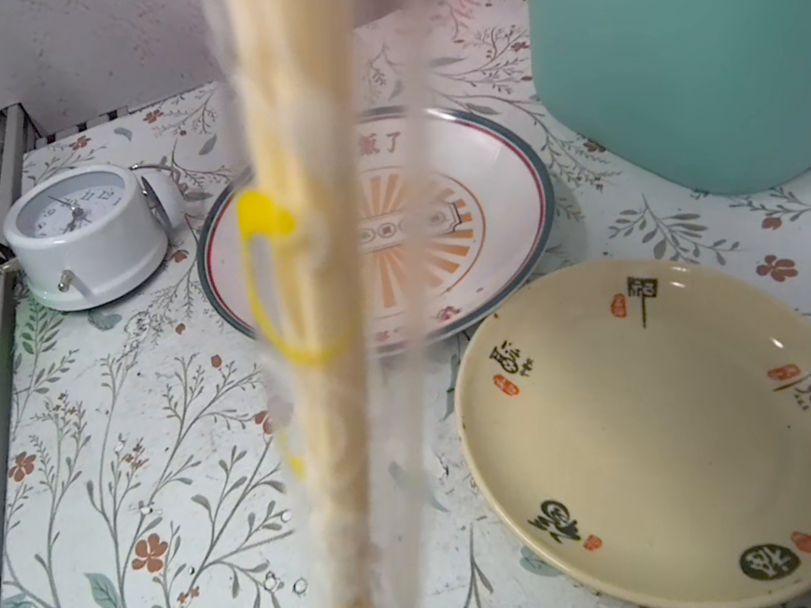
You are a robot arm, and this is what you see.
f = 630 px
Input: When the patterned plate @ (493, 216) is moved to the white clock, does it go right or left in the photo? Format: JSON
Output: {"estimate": "left"}
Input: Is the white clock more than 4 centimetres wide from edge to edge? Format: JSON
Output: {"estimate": true}
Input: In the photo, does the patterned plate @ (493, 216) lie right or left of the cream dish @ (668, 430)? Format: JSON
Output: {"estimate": "left"}
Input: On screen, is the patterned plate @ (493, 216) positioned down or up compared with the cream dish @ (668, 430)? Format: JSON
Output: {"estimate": "up"}
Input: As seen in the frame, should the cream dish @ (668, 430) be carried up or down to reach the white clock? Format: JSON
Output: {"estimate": "up"}
